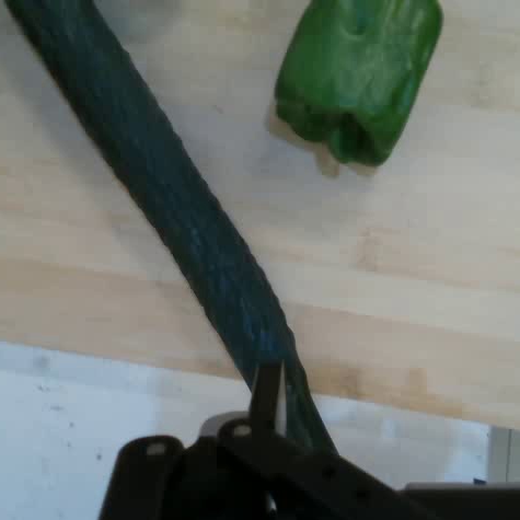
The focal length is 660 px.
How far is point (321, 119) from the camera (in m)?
0.33
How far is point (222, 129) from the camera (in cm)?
37.0
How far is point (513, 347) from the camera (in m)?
0.36
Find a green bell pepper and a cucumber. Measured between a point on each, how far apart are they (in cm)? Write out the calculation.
Green bell pepper: pixel (361, 71), depth ≈ 31.1 cm
Cucumber: pixel (174, 209), depth ≈ 33.9 cm
Difference in the image plane ≈ 11.2 cm
Depth difference = 33.9 − 31.1 = 2.8 cm
Total distance = √(difference in the image plane² + depth difference²) = √(11.2² + 2.8²) = 11.5 cm
